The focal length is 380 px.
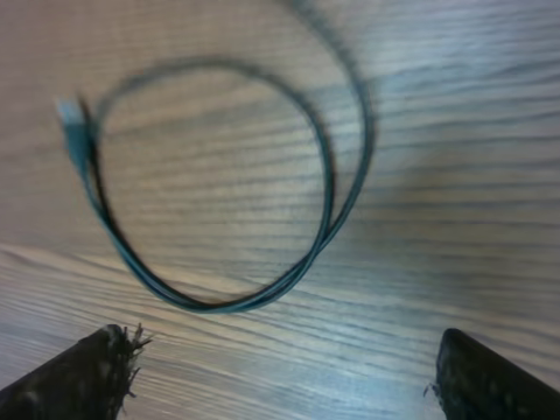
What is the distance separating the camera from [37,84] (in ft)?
0.852

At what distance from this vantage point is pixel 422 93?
0.179 meters

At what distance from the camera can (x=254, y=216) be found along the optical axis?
0.224 metres

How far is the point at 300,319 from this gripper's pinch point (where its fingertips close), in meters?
0.137

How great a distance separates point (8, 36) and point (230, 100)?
17.3 cm

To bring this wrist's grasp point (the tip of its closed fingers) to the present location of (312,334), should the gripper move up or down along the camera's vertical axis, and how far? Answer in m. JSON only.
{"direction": "down", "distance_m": 0.040}

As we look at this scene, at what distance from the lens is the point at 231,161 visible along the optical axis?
0.727ft

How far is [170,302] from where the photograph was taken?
259 millimetres

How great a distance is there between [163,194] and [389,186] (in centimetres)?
13.9

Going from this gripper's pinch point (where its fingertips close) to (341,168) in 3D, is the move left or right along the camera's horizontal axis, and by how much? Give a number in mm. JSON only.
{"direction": "right", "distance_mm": 30}

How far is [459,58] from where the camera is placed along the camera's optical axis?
17.1 centimetres

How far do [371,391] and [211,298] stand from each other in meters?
0.113

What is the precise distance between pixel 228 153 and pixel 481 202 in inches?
5.40

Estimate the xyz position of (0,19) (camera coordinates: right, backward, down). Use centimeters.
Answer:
(-19.0, -25.9, -13.0)

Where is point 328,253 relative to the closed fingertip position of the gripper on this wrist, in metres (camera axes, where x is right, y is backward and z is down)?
(0.025, -0.118, -0.010)

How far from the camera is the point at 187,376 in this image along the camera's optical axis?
0.269 m

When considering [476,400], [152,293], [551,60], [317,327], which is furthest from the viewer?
[152,293]

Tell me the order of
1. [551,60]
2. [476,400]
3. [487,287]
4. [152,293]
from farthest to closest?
[152,293] > [487,287] > [551,60] > [476,400]

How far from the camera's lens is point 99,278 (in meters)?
0.277

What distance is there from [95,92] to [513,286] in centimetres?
26.8

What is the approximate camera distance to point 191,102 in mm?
223

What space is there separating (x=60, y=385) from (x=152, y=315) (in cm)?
21.3

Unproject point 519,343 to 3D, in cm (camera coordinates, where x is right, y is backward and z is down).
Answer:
(12.1, -18.7, 6.8)

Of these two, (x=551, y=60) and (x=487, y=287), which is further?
(x=487, y=287)

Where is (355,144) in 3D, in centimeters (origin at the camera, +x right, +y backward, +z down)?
(3.9, -19.5, -3.4)

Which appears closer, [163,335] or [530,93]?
[530,93]
